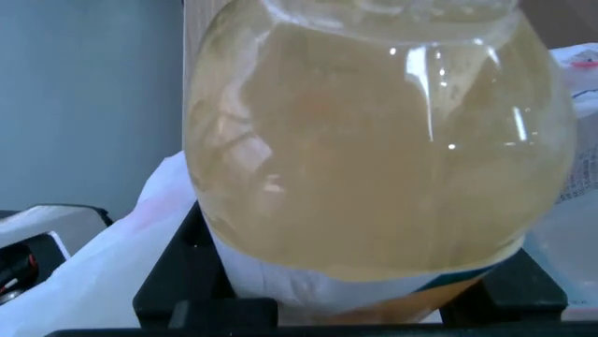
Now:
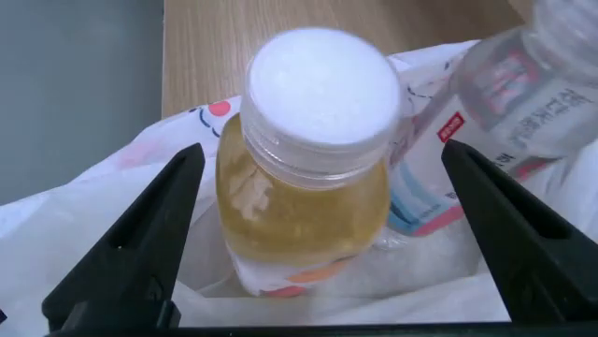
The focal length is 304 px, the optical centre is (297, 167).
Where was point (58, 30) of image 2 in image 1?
[78, 25]
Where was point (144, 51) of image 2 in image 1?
[163, 46]
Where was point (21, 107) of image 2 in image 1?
[44, 104]
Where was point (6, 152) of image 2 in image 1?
[29, 150]
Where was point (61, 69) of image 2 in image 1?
[81, 65]
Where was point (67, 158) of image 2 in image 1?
[88, 157]
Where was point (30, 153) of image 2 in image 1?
[52, 151]
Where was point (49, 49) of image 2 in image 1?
[70, 44]
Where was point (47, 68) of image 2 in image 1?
[68, 64]
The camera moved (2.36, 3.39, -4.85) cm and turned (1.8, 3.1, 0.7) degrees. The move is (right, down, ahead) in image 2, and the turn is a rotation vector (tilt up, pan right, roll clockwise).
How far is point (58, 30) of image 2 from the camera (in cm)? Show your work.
In image 1: (78, 25)
Lens distortion: small
Corrected for the turn = (78, 25) rotated by (-1.8, -3.1, -0.7) degrees = (54, 34)
Disparity in x = 54 − 58 = -4 px, too small to triangulate
Depth ≈ 122.0 cm
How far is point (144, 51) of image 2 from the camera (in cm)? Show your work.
In image 1: (163, 46)
Lens distortion: small
Corrected for the turn = (163, 46) rotated by (-1.8, -3.1, -0.7) degrees = (143, 56)
Disparity in y = 56 − 51 = 5 px, too small to triangulate
Depth ≈ 121.1 cm
